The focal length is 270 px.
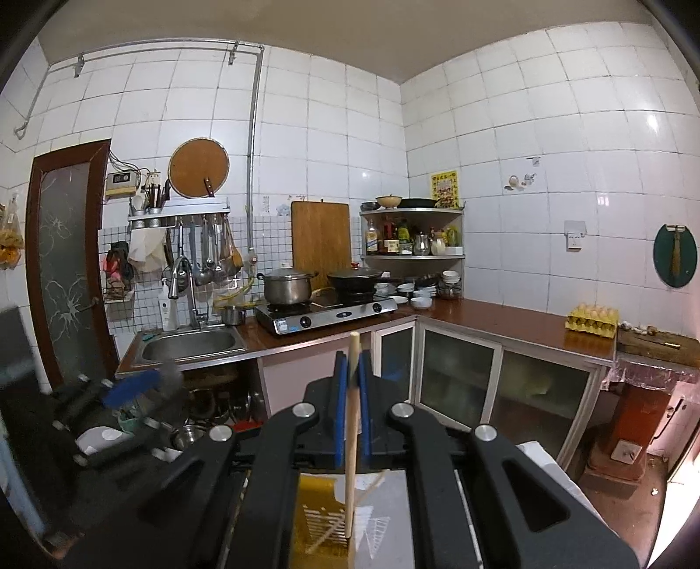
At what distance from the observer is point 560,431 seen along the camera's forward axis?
2.699ft

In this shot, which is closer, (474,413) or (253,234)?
(474,413)

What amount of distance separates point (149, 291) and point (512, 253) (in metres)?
2.20

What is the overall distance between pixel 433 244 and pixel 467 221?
31.8 cm

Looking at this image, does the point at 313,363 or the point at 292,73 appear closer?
the point at 313,363

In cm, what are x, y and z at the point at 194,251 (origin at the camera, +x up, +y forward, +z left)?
(19.2, 128.2, 84.7)

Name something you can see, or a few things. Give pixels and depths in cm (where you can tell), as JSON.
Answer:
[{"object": "gas stove", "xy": [328, 313], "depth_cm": 128.2}, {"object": "L-shaped brown counter", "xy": [503, 320], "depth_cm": 129.2}, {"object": "yellow holder", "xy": [317, 517], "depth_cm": 24.1}, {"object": "pale wooden chopstick", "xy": [351, 420], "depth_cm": 10.9}, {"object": "steel sink", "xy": [188, 346], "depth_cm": 102.7}, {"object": "egg tray", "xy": [593, 322]}]

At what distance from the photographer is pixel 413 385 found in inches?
62.19

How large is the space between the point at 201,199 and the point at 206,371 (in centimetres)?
92.3

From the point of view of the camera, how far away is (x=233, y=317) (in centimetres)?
136.6

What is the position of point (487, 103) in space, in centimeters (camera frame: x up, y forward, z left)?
(130.9, 140.7, -96.9)

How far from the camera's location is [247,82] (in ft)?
4.29

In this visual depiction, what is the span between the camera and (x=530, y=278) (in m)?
1.42

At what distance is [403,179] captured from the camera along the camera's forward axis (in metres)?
2.15

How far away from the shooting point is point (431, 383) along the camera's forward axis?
151.1cm

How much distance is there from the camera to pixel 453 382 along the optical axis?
1.38 meters

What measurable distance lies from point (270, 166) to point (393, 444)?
5.663 ft

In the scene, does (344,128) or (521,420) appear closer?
(521,420)
